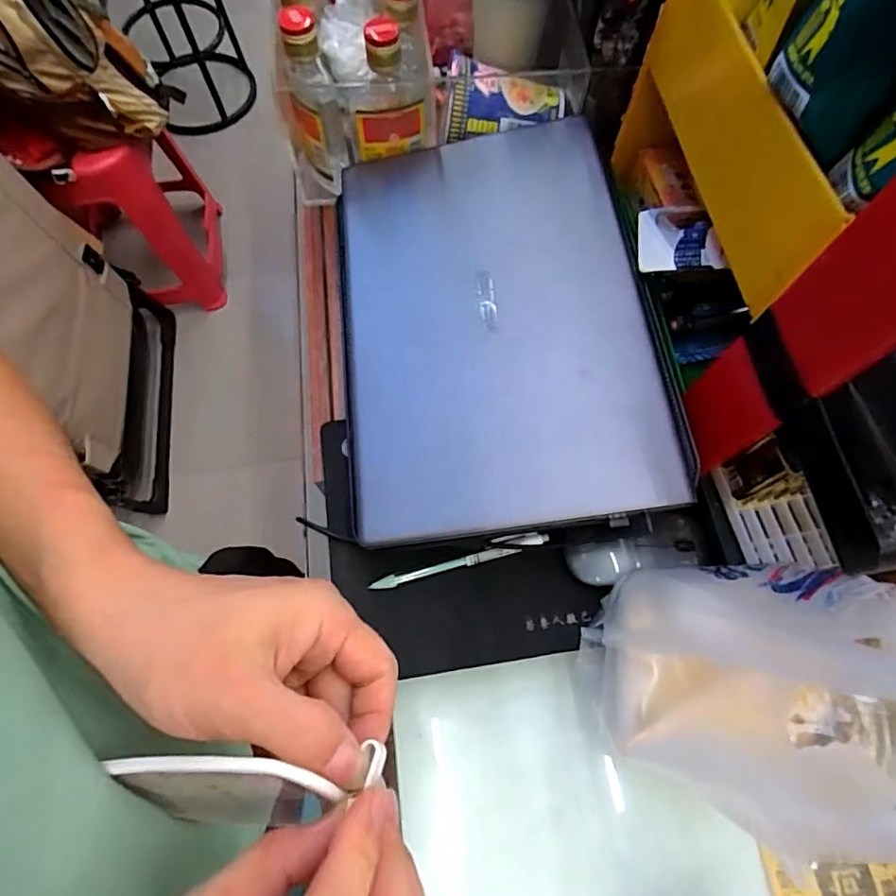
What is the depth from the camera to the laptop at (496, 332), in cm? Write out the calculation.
Opposite edges: (517, 128), (515, 531)
True span parallel to the image plane ≈ 31.3 cm
Span in the image = sqrt((517 - 515)^2 + (531 - 128)^2) = 403 px
Focal length ≈ 550 px
Depth = focal length * true span / span in the image = 550 * 31.3 / 403 = 42.7 cm
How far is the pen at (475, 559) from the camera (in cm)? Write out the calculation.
Opposite edges: (370, 590), (544, 534)
True span parallel to the image plane ≈ 13.8 cm
Span in the image = sqrt((544 - 370)^2 + (590 - 534)^2) = 183 px
Depth = focal length * true span / span in the image = 550 * 13.8 / 183 = 41.5 cm
